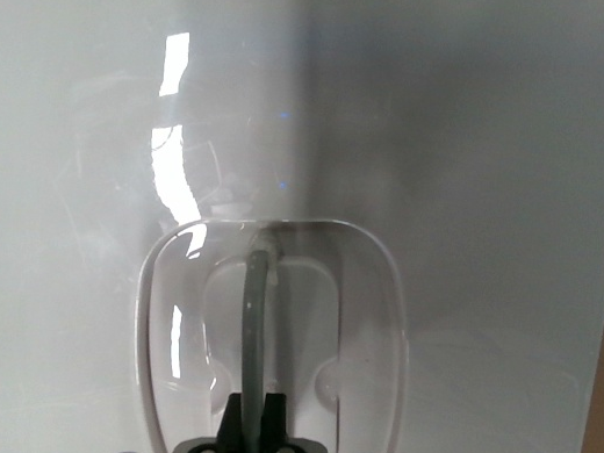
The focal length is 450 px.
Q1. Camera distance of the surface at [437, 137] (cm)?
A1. 18.6 cm

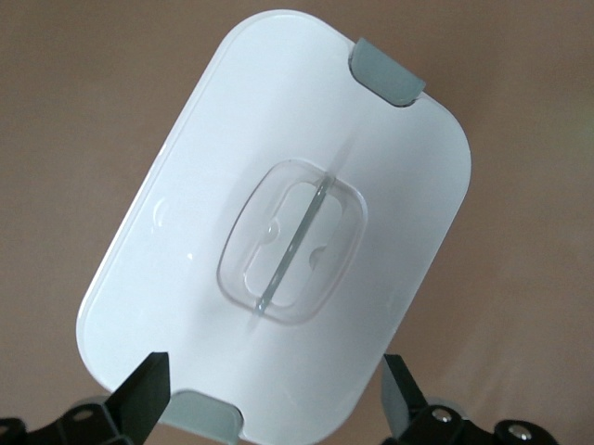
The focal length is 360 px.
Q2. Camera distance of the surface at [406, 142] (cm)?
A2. 30.0 cm

